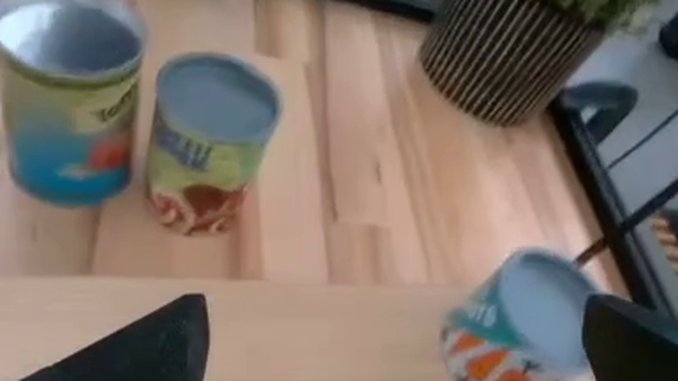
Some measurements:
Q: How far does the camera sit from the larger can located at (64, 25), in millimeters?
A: 262
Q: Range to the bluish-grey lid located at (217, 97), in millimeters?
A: 293
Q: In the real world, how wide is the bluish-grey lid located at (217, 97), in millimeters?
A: 63
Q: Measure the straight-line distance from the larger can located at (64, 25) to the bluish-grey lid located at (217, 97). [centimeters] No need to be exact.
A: 8
